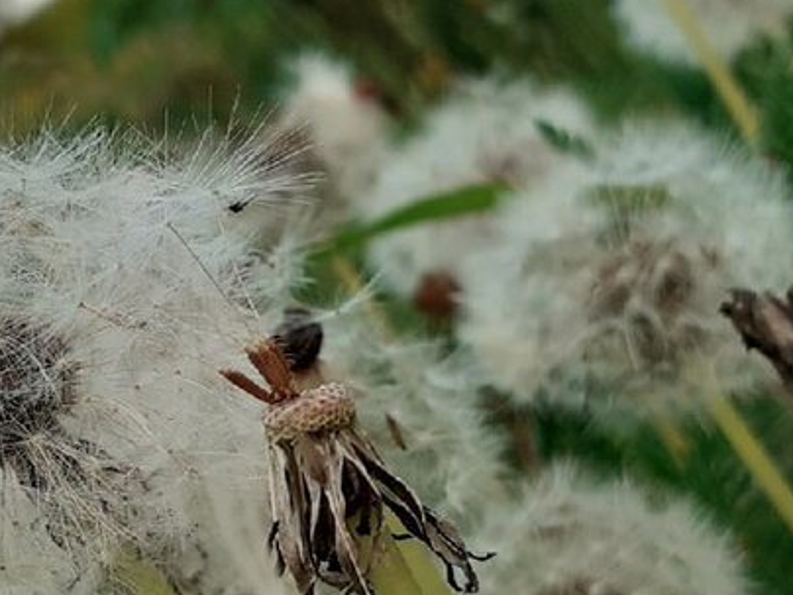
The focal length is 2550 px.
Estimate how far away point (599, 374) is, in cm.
29.9
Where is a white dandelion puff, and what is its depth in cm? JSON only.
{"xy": [8, 411], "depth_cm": 21.4}
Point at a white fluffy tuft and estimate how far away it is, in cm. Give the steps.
Position in the image: (633, 275)
Opposite edges: (481, 360), (788, 187)
Span in pixels = √((788 − 481)² + (360 − 187)²) = 352 px
Physical span ≈ 4.1 cm
Distance = focal length × physical span / span in pixels = 2550 × 4.1 / 352 = 29.7 cm
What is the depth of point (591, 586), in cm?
28.8
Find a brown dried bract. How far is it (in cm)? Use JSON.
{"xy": [336, 495], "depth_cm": 18.5}
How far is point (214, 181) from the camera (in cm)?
22.4
